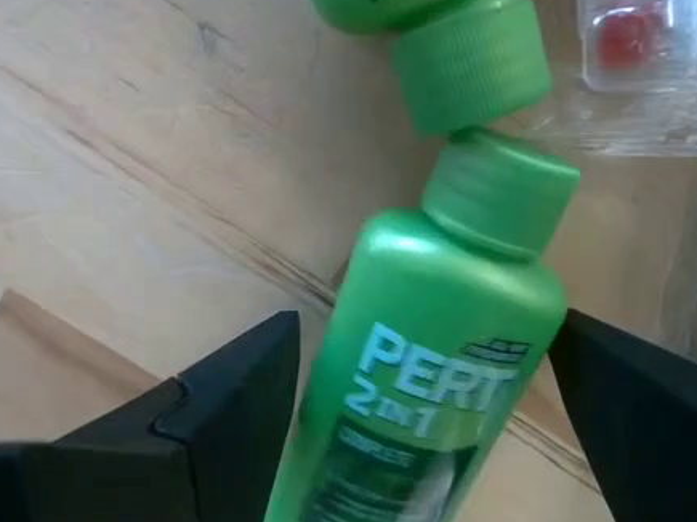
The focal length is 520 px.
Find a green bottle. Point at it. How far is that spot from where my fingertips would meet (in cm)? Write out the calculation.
Where the fingertips would meet: pixel (436, 328), depth ≈ 10.9 cm
Green bottle: pixel (451, 308), depth ≈ 8.0 cm
Forward = object depth − fingertip depth = 8.0 − 10.9 = -2.9 cm
Right of the fingertips ≈ 0.0 cm
Down from the fingertips ≈ -0.8 cm
Distance = √(forward² + right² + down²) = √((-2.9)² + 0.0² + (-0.8)²) = 3.0 cm
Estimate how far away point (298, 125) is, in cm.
9.7
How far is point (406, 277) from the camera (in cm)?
8.1
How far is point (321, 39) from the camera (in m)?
0.091
